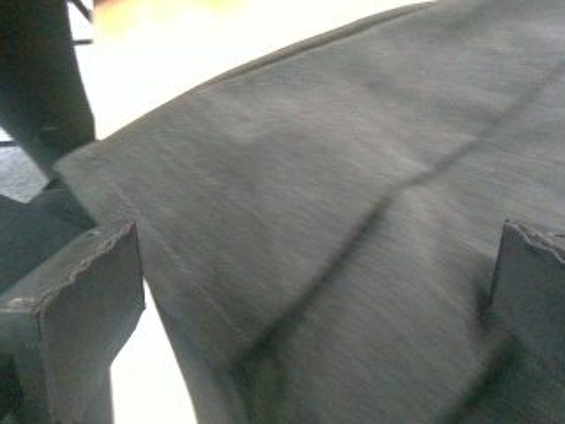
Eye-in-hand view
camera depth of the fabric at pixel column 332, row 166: 142 millimetres
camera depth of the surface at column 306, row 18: 193 millimetres
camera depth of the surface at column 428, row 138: 148 millimetres
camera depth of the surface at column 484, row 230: 115 millimetres
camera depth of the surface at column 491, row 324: 97 millimetres
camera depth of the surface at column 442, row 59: 172 millimetres
